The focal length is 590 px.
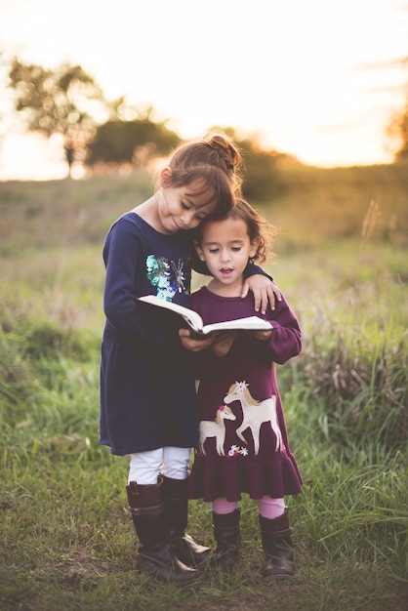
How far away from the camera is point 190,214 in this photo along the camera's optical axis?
2.58 metres

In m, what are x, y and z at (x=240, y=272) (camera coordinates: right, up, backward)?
(0.17, 0.15, -2.72)

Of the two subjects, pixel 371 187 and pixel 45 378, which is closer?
pixel 45 378

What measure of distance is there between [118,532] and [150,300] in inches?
59.6

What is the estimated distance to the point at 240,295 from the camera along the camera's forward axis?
276cm

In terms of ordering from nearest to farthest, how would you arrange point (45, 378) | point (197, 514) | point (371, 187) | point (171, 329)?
point (171, 329), point (197, 514), point (45, 378), point (371, 187)

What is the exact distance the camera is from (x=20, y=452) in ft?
12.9

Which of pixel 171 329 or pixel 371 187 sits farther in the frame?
pixel 371 187

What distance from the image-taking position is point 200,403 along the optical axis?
2764mm

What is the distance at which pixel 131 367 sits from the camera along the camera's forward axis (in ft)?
8.70

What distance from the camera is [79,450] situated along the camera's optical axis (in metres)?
3.99

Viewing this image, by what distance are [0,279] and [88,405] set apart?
124 inches

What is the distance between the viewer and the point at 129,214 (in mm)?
2676

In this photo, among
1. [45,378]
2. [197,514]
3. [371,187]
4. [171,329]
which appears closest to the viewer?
[171,329]

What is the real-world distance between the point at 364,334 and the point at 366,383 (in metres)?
0.43

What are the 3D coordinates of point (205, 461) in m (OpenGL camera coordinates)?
(0.01, -0.72, -2.73)

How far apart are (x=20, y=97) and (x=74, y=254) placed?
24.1 meters

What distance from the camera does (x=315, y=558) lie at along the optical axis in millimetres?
2893

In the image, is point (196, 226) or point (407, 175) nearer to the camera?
point (196, 226)

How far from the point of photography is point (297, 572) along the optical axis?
110 inches

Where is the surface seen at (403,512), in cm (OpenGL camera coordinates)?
(101, -105, -298)

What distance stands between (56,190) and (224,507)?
15.6 m

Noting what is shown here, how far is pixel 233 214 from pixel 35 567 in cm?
192
